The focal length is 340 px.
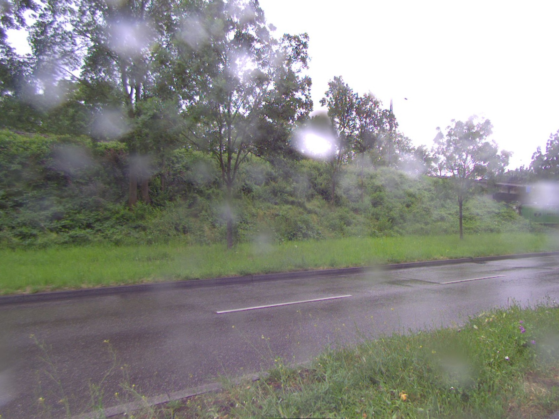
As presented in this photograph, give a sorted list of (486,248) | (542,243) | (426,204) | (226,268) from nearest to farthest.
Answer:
(226,268), (486,248), (542,243), (426,204)

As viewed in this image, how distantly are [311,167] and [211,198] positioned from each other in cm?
1067

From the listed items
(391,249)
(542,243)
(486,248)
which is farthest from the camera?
(542,243)

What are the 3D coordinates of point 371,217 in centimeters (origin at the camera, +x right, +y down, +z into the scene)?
(608, 50, 2238)

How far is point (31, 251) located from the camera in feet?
39.1

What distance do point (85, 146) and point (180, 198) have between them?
5918 millimetres

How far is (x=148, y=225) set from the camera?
53.0 ft

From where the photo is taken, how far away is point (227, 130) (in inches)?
537

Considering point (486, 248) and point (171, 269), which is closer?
point (171, 269)

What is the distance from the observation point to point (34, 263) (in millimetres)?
9865

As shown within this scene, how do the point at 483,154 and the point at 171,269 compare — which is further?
the point at 483,154

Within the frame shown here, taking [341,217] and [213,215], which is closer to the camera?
[213,215]

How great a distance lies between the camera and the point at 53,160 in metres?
18.4

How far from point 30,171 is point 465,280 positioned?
63.5 ft

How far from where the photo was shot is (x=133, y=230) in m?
15.4

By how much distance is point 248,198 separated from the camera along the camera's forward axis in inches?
820

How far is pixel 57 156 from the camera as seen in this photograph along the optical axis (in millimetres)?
19125

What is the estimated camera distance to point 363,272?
11.7m

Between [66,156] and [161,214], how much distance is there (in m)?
6.81

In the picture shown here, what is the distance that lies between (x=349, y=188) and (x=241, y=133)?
15.6 m

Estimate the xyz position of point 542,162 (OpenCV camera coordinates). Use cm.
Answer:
(2218, -381, 2751)

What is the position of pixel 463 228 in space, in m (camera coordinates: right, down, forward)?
(13.56, 1.36, 24.50)

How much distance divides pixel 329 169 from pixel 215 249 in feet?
41.4
